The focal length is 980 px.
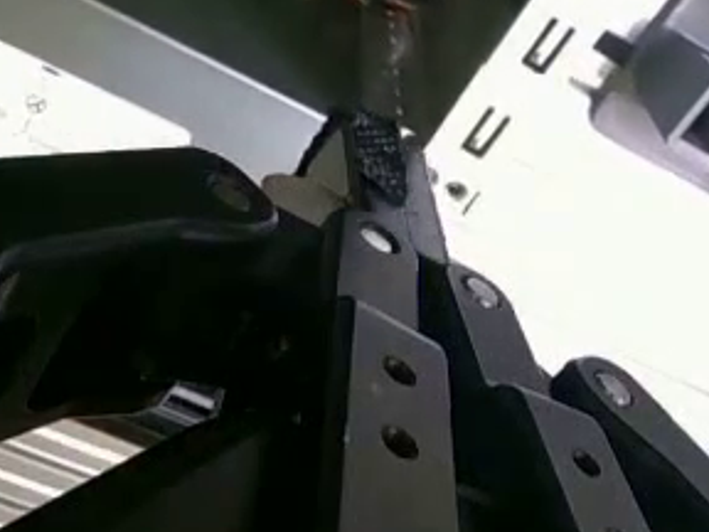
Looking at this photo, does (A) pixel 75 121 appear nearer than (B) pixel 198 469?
No

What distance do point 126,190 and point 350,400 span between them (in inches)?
1.41

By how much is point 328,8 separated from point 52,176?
0.19 meters

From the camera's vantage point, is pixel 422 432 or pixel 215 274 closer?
pixel 422 432

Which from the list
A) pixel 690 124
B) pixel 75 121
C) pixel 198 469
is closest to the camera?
pixel 198 469

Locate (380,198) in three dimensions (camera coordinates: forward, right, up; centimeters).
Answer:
(14.2, 0.4, 1.0)

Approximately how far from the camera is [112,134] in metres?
0.22

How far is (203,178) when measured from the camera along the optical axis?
11.3 cm

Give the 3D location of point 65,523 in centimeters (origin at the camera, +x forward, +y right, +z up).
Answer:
(7.0, -2.1, -1.8)

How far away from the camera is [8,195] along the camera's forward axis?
0.09 metres

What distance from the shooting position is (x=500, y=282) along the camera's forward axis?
435mm

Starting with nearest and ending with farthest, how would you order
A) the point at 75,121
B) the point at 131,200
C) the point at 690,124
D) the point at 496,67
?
the point at 131,200 < the point at 496,67 < the point at 75,121 < the point at 690,124

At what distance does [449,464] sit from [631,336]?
39.0 centimetres

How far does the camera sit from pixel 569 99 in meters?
0.39

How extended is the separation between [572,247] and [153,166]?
0.34 m

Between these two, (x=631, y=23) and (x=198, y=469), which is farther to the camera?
(x=631, y=23)

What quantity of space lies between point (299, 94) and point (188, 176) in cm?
11.2

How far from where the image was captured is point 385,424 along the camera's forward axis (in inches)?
3.31

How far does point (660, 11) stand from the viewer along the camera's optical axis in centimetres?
36.4

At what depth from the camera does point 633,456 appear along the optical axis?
10.7 centimetres

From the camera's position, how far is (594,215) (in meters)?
0.42

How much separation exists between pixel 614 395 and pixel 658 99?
0.899 ft

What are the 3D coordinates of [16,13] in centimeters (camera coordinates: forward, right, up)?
(20.3, -7.2, 5.4)
